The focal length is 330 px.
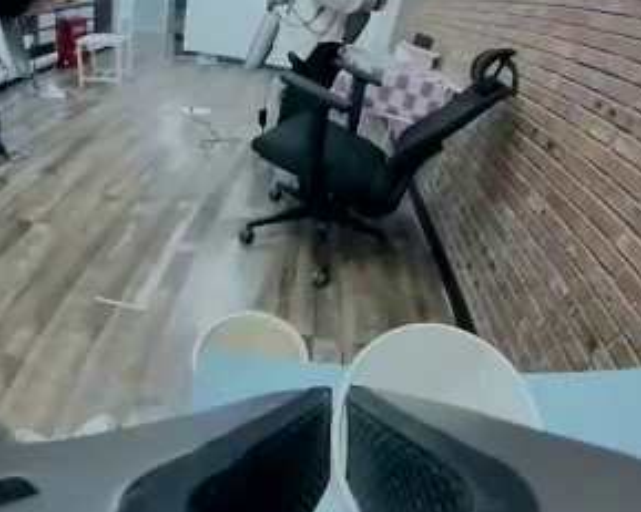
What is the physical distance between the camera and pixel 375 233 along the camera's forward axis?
5.113 ft

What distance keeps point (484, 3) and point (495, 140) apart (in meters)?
0.86

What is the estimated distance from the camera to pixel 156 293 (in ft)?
3.85

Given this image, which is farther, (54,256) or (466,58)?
(466,58)

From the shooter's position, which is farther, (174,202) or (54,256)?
(174,202)

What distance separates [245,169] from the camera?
1.95 m

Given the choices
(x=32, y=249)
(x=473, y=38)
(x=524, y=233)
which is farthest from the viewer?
(x=473, y=38)

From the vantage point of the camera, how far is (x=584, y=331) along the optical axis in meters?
0.71

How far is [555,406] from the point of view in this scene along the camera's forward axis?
258mm

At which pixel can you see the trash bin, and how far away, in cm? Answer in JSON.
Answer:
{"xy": [247, 338], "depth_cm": 91.7}

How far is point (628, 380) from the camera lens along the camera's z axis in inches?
11.13

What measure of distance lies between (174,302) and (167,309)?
0.124 ft

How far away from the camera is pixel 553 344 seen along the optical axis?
0.81m

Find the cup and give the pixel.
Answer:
[442, 371]

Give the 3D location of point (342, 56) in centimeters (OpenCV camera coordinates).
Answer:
(11.5, -109.9, 165.4)

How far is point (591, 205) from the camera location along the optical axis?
731 mm

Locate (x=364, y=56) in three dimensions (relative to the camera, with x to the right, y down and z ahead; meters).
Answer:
(0.236, -1.087, 1.627)

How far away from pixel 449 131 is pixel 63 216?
165.8 cm

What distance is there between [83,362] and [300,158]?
986mm
